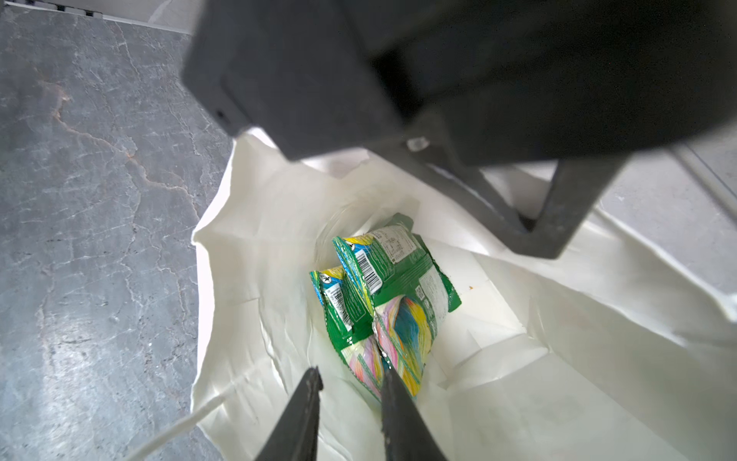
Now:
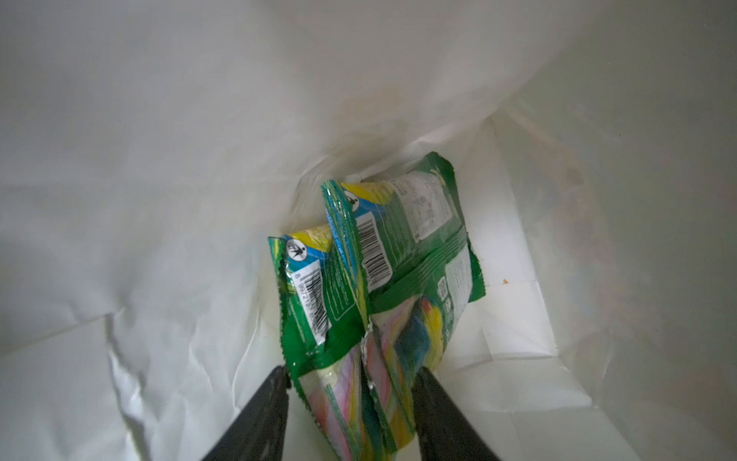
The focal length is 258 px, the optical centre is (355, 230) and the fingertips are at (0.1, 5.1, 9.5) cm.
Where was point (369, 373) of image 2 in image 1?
[381, 346]
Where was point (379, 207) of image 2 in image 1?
[366, 246]
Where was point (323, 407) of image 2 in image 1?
[359, 369]
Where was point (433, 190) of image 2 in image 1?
[399, 233]
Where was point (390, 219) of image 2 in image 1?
[374, 252]
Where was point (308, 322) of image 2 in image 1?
[340, 317]
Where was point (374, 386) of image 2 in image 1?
[386, 354]
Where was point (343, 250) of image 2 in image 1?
[350, 273]
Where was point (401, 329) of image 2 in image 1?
[395, 316]
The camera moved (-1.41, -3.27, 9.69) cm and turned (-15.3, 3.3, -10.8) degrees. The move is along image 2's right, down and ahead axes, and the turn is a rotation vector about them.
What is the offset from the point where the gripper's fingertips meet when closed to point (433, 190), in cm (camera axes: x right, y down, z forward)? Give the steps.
In image 1: (399, 233)
Lens distortion: small
Corrected for the turn = (399, 233) rotated by (15.3, -3.3, 10.8) degrees = (390, 170)
Disparity in x = 390 − 433 = -43 px
Pixels from centre = 390 − 355 = 35 px
Depth = (focal length × move right − pixels from centre × move ahead) ÷ disparity = (258 × (-1.41) − 35 × 9.69) ÷ (-43) = (-363.78 − 339.15) ÷ (-43) = -702.93 ÷ (-43) = 16.3 cm
Right of the camera = (x − centre x) × depth ÷ focal length = (433 − 355) × 16.3 ÷ 258 = 4.9 cm
Down from the camera = (y − centre y) × depth ÷ focal length = (190 − 230) × 16.3 ÷ 258 = -2.5 cm
Offset = (right, down, depth) − fingertips = (4.9, -2.5, 16.3) − (0.1, 5.1, 9.5) = (4.8, -7.6, 6.8) cm
Would the fingertips close on that exact spot? no
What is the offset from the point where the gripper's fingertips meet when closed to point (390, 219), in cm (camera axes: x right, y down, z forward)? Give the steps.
In image 1: (374, 252)
Lens distortion: small
Corrected for the turn = (374, 252) rotated by (15.3, -3.3, 10.8) degrees = (361, 185)
Disparity in y = 185 − 219 = -34 px
Pixels from centre = 185 − 230 = -45 px
Depth = (focal length × move down − pixels from centre × move ahead) ÷ disparity = (258 × (-3.27) − (-45) × 9.69) ÷ (-34) = (-843.66 − (-436.05)) ÷ (-34) = -407.61 ÷ (-34) = 12.0 cm
Right of the camera = (x − centre x) × depth ÷ focal length = (390 − 355) × 12.0 ÷ 258 = 1.6 cm
Down from the camera = (y − centre y) × depth ÷ focal length = (219 − 230) × 12.0 ÷ 258 = -0.5 cm
Offset = (right, down, depth) − fingertips = (1.6, -0.5, 12.0) − (0.1, 5.1, 9.5) = (1.5, -5.6, 2.5) cm
Would the fingertips close on that exact spot? no
